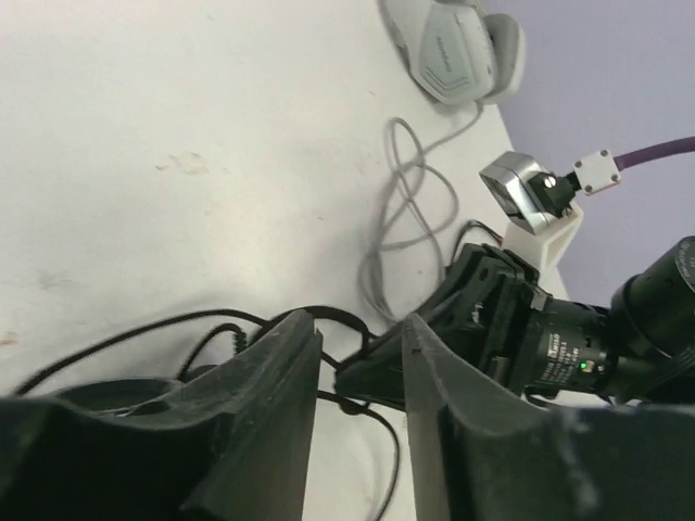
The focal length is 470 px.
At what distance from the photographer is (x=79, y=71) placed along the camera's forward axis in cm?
31.2

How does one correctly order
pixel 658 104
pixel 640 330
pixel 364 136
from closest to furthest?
pixel 640 330
pixel 364 136
pixel 658 104

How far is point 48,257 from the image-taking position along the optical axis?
0.908 ft

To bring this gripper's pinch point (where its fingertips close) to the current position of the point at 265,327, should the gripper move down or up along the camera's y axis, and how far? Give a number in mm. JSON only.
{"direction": "down", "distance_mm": 31}

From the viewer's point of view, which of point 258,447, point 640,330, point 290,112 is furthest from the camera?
point 290,112

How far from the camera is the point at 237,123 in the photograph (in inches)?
15.04

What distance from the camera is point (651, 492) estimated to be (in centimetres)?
2.9

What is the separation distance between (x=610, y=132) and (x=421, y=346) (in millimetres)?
688

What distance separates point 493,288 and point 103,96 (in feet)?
0.916

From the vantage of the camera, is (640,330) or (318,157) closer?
(640,330)

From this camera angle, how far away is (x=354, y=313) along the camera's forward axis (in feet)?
1.368

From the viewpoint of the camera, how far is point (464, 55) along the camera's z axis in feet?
1.652

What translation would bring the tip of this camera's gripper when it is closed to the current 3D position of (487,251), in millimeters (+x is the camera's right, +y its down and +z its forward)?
(82, -24, 134)

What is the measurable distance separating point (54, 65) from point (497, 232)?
495mm

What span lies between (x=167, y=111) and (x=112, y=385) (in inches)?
7.79

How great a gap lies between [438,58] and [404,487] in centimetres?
43.9

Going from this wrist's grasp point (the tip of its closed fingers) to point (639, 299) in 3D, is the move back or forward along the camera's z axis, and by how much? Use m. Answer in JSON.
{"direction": "forward", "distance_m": 0.102}

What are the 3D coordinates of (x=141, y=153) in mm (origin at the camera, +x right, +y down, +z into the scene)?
(-139, -72, 326)

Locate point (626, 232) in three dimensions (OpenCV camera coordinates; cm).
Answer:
(41.8, -4.2, 67.9)

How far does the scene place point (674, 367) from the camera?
0.248 metres

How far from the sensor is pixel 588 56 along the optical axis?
0.650 m

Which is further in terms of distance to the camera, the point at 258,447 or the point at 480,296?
the point at 480,296

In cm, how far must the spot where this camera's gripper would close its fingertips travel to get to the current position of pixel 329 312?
25.3

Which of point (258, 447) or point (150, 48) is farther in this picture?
point (150, 48)

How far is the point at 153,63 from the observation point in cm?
34.6

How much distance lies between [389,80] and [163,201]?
12.12 inches

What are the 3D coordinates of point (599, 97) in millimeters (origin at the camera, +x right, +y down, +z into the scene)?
(363, -235, 654)
